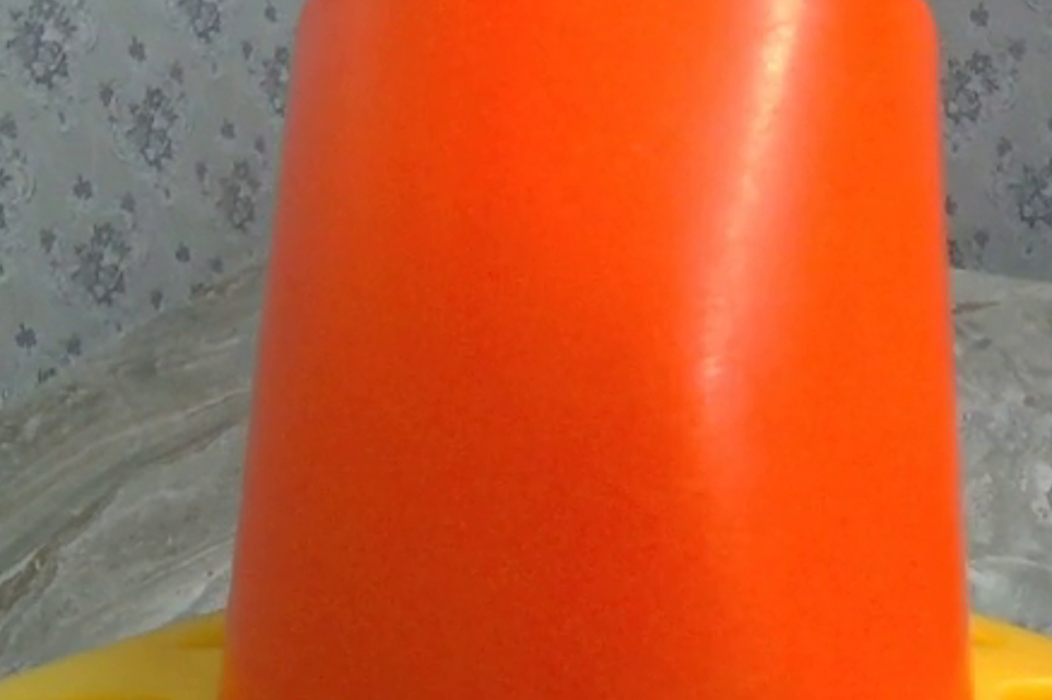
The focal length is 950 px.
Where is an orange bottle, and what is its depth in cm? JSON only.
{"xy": [600, 388], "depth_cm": 4.9}
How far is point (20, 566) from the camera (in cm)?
37.3
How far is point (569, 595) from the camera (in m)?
0.05
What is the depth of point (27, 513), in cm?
40.1
